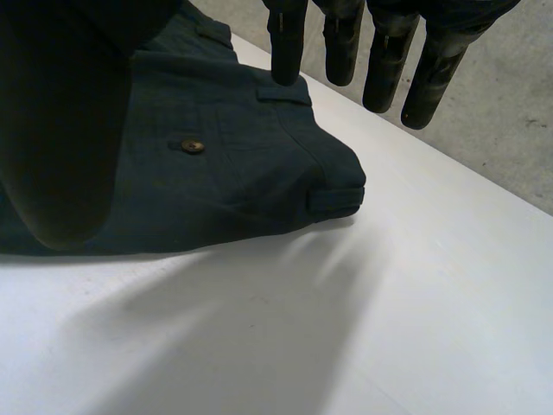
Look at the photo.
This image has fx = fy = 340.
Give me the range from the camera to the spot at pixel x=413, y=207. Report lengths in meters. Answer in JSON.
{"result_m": 0.450}

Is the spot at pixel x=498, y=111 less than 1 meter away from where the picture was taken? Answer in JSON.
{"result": true}

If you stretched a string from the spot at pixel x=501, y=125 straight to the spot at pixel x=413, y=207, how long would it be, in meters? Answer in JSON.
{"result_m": 0.254}

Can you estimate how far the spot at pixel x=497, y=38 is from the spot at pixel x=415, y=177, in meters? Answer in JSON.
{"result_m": 0.257}

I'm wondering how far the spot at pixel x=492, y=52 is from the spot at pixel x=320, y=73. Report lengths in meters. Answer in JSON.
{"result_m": 0.295}

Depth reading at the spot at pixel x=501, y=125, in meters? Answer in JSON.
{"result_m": 0.555}

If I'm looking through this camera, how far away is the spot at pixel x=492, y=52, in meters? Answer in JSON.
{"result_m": 0.532}

